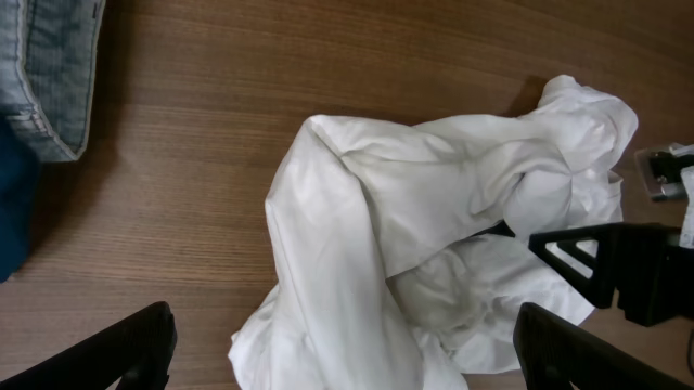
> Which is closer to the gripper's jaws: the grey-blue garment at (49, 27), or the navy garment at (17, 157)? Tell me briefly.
Pretty sure it's the navy garment.
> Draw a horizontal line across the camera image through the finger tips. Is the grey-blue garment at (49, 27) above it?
Yes.
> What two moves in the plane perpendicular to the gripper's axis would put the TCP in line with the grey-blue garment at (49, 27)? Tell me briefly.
You'd move 0.194 m left and 0.071 m up.
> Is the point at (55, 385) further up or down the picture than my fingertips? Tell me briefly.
In the picture, the point at (55, 385) appears further down.
